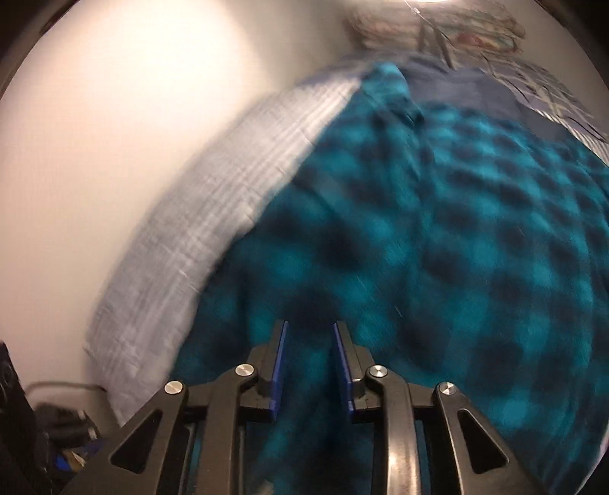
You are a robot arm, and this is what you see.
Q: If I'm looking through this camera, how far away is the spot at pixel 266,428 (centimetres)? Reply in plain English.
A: The z-distance from the camera to the spot at pixel 266,428 is 11.9 centimetres.
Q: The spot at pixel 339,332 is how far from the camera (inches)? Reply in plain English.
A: From the lens, the spot at pixel 339,332 is about 4.3 inches away.
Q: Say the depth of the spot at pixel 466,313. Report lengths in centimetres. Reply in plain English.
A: Measured from the camera, the spot at pixel 466,313 is 11.9 centimetres away.
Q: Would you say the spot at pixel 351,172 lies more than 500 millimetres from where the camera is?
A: No
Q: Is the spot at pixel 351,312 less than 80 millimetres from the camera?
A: No
